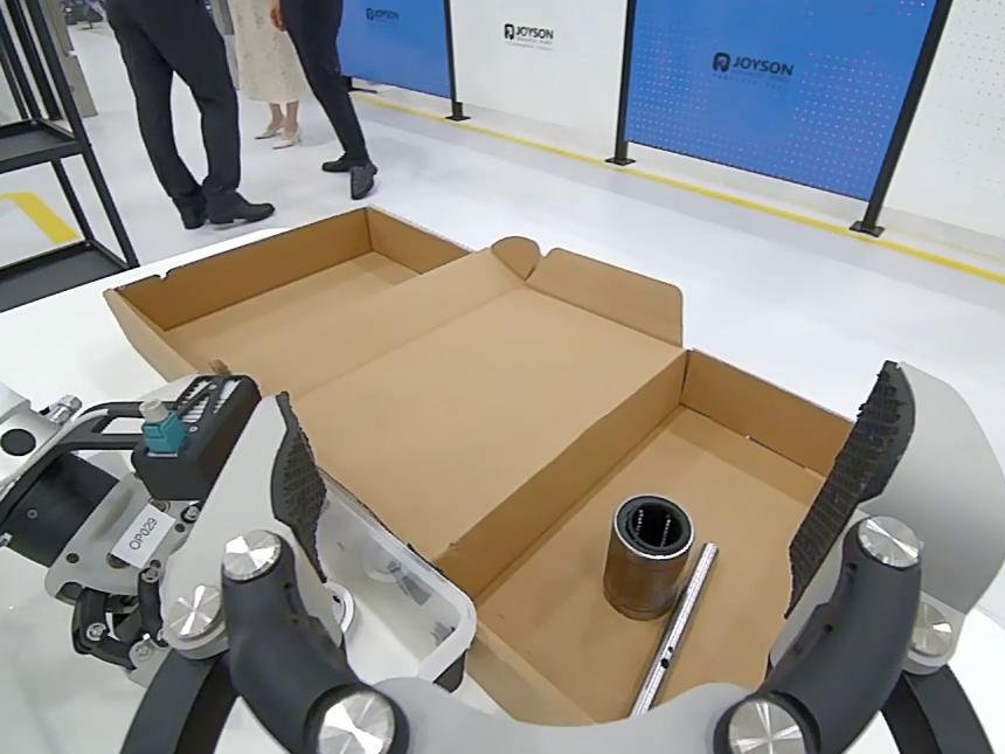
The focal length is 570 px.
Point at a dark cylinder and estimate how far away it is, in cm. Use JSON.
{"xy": [646, 560], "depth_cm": 33.9}
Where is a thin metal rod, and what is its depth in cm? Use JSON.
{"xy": [677, 625], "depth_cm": 36.3}
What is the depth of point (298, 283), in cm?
70.7
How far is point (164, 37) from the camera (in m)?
1.926
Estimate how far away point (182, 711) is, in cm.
7.2
